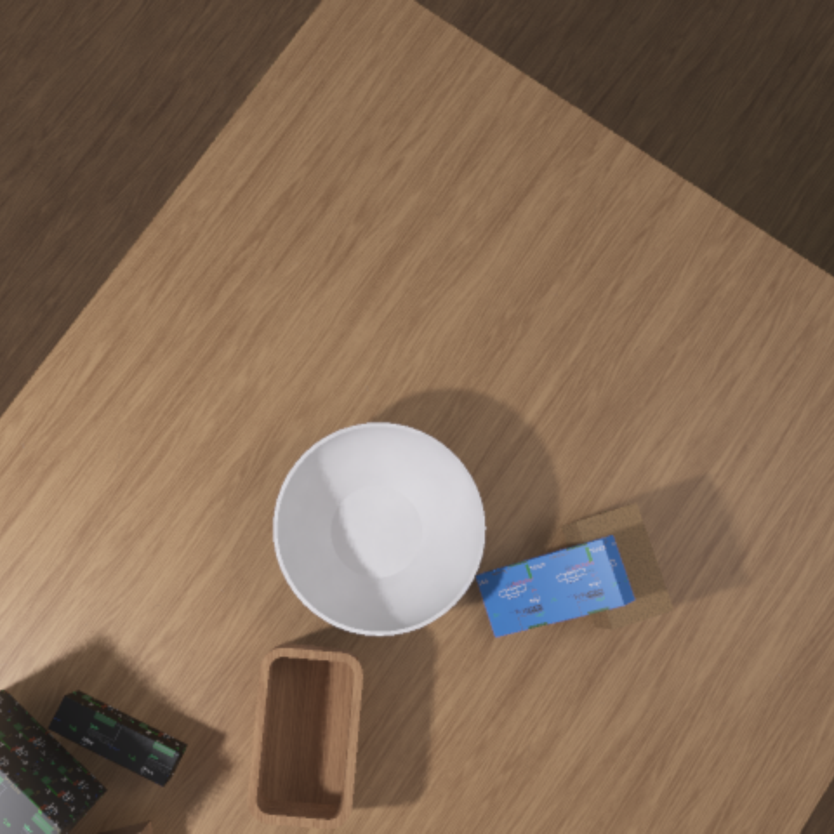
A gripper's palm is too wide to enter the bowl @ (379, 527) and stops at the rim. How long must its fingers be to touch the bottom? 3.0 inches
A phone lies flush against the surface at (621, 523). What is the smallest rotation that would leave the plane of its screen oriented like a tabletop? 0°
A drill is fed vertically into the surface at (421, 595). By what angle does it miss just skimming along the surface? 41°
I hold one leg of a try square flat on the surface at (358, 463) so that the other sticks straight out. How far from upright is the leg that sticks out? 44°
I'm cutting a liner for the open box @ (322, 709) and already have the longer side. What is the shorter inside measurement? 3.3 inches
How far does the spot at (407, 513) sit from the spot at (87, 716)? 15.4 inches
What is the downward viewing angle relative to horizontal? 80°
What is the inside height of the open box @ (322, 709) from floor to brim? 3.0 inches
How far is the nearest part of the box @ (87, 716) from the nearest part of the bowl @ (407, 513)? 7.6 inches
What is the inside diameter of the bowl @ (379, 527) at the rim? 8.2 inches
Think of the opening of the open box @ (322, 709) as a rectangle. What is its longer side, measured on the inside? 5.9 inches
